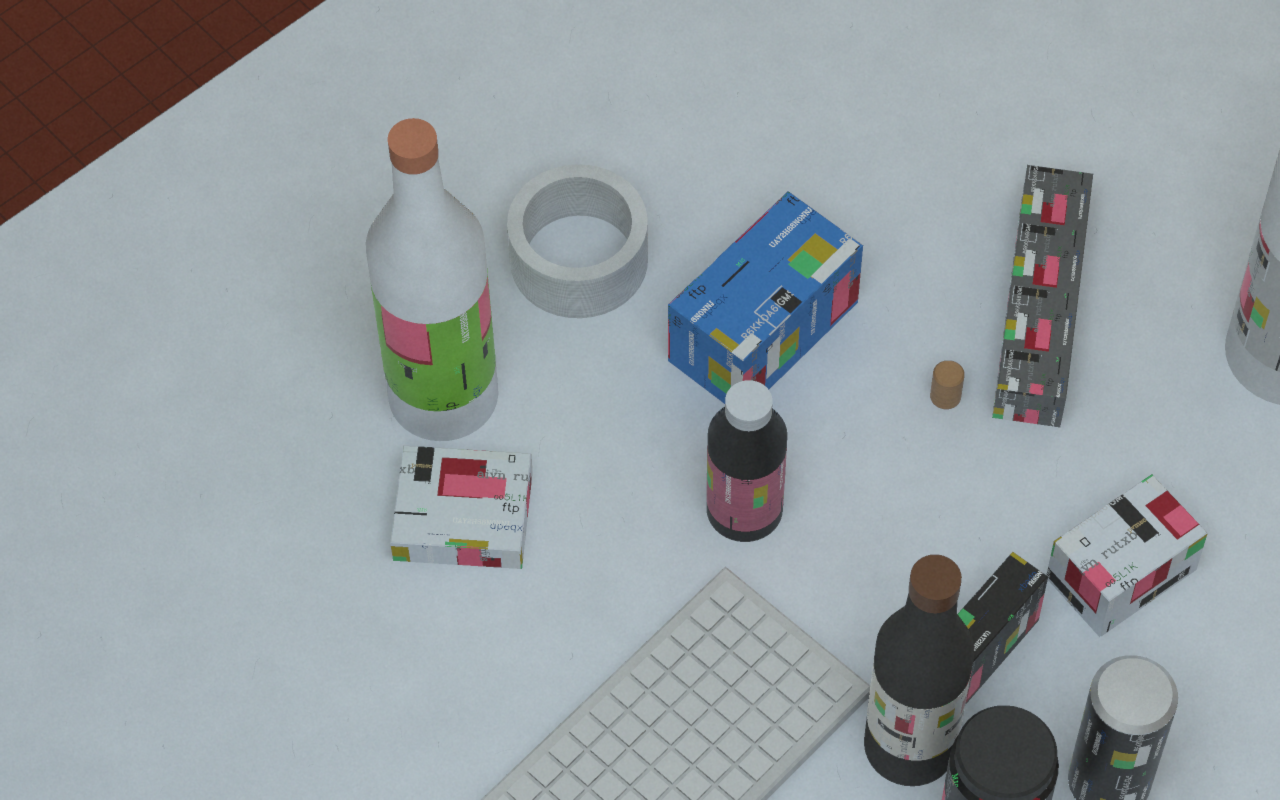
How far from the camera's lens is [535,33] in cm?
232.9

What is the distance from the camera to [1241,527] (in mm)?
2111

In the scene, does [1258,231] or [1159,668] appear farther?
[1258,231]

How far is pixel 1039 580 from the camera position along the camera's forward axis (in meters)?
2.020

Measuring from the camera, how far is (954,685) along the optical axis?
1901 millimetres

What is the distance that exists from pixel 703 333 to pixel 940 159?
268mm

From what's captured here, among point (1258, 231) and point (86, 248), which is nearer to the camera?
point (1258, 231)

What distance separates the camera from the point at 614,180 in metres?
2.202

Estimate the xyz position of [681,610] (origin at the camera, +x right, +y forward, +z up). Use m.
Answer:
(0.027, 2.067, -0.138)

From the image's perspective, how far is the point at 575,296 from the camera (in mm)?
2177

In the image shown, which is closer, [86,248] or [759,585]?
[759,585]

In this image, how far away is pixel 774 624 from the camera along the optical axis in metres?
2.058

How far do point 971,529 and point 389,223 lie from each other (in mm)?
449

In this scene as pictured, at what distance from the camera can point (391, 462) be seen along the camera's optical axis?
214.3cm

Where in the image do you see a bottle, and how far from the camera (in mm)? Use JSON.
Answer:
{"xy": [431, 296], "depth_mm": 1995}

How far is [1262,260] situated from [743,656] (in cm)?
42.6

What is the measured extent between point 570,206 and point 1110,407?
0.405 metres

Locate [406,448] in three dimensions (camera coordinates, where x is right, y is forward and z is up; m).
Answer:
(-0.157, 2.118, -0.033)
